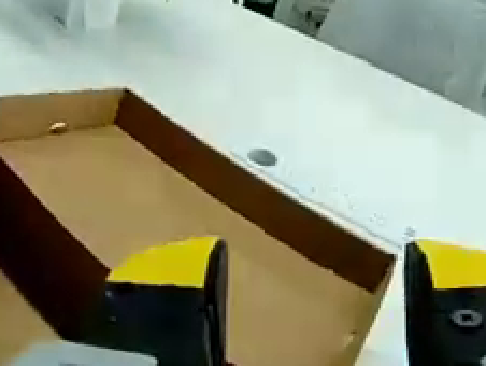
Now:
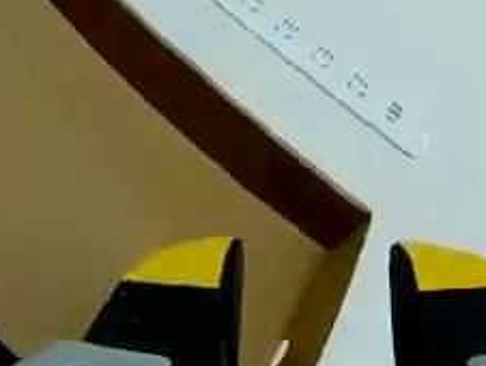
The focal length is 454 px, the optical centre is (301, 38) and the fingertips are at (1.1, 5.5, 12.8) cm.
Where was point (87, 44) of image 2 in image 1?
[194, 184]
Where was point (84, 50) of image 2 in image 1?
[194, 188]
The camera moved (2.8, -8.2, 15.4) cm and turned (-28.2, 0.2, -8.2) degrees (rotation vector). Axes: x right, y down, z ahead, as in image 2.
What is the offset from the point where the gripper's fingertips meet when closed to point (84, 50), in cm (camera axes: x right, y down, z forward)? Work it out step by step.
Match in image 1: (194, 188)
Lens distortion: too large to triangulate
Depth ≈ 23.8 cm
Right of the camera ≈ -12.4 cm
Down from the camera ≈ 0.7 cm
Offset = (right, down, depth) - fingertips = (-12.4, 0.7, 23.8) - (1.1, 5.5, 12.8) = (-13.5, -4.8, 11.0) cm
Would closing now pinch that exact spot? no
